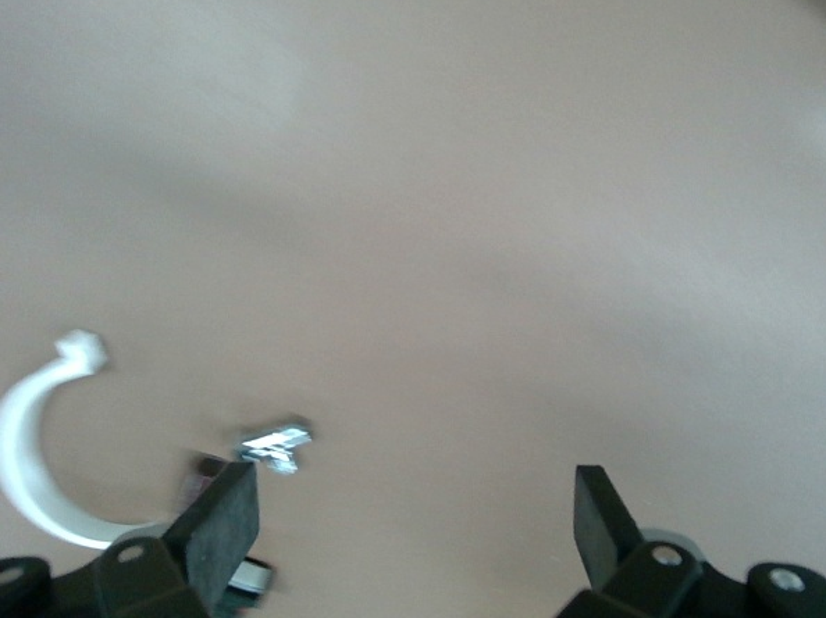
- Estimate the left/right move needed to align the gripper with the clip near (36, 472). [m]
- 0.329 m left
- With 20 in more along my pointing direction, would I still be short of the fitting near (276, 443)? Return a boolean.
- false
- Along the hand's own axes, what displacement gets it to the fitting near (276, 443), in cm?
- 12.9 cm left, then 8.3 cm down, then 25.9 cm forward
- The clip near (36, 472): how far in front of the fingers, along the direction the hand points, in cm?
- about 26.6 cm
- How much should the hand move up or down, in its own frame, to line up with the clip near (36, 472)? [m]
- 0.112 m down
